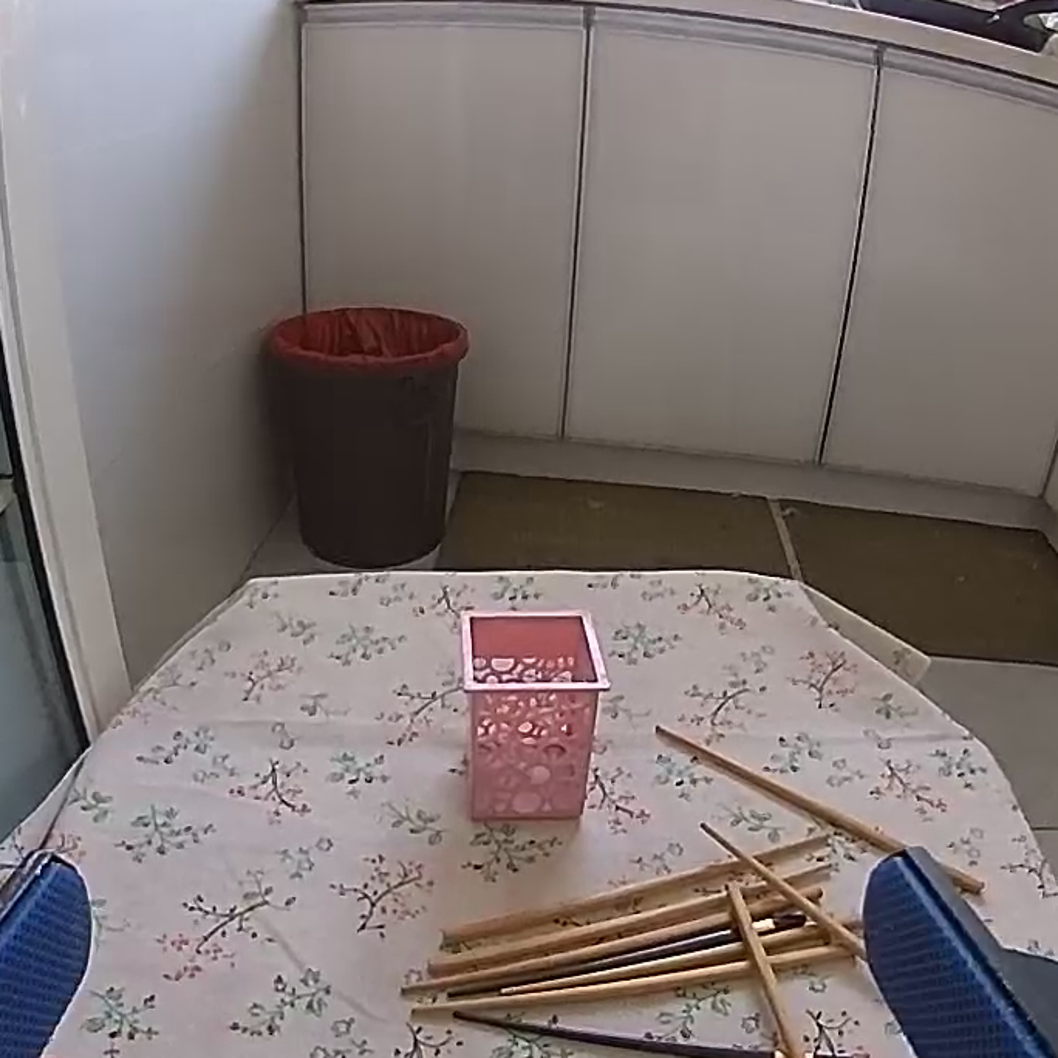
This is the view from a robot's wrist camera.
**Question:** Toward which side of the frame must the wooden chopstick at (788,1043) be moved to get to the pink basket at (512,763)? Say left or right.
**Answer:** left

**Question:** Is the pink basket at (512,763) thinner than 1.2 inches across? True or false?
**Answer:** false

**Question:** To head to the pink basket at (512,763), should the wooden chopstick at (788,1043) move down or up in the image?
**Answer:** up

